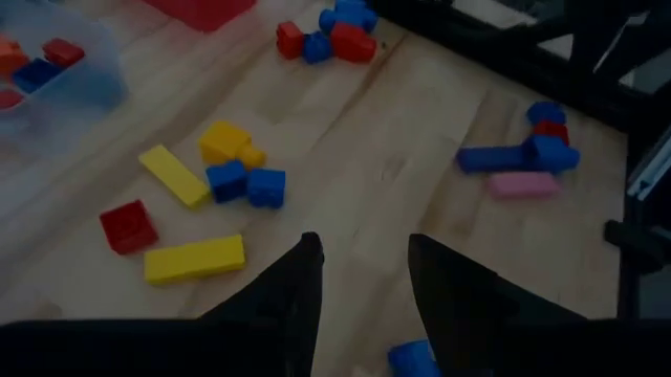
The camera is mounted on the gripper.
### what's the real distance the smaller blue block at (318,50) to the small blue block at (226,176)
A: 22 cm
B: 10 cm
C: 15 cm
A: 22 cm

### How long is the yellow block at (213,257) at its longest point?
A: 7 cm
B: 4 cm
A: 7 cm

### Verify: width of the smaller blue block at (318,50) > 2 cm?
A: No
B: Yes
B: Yes

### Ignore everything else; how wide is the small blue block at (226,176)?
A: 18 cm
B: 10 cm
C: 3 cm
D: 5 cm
C: 3 cm

